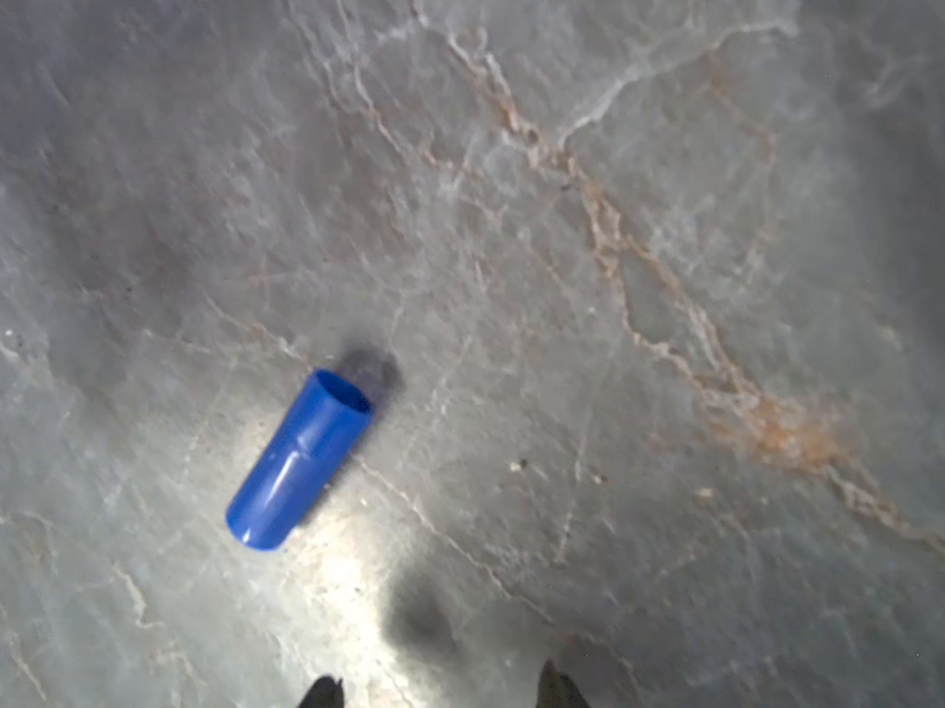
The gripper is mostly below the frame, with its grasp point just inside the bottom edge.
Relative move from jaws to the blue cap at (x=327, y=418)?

0.02 metres to the left, 0.04 metres up and 0.02 metres forward to get there.

